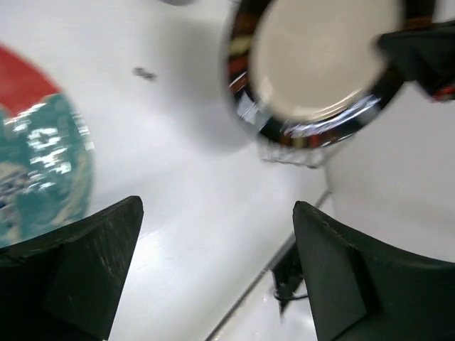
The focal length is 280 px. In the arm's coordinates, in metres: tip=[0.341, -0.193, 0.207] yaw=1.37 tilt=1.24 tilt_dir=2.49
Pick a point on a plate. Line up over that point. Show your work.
Plate: at (310, 79)
Spot straight below the gripper: (74, 206)
Gap right in the image ≈ 0.167 m
Gap up in the image ≈ 0.139 m
Image right, in the arm's axes = (cos(yaw), sin(yaw)) = (cos(1.37), sin(1.37)) = (0.199, 0.980)
Image up, in the arm's axes = (-sin(yaw), cos(yaw)) = (-0.980, 0.199)
Move = gap right * image right + gap up * image up = 0.167 * (0.199, 0.980) + 0.139 * (-0.980, 0.199) = (-0.103, 0.191) m
New position = tip + move = (0.341, -0.193) + (-0.103, 0.191) = (0.238, -0.002) m
Length of the move = sqrt((-0.103)^2 + 0.191^2) = 0.217 m
Already lined up (within 0.02 m)? 0.217 >= 0.02, so no
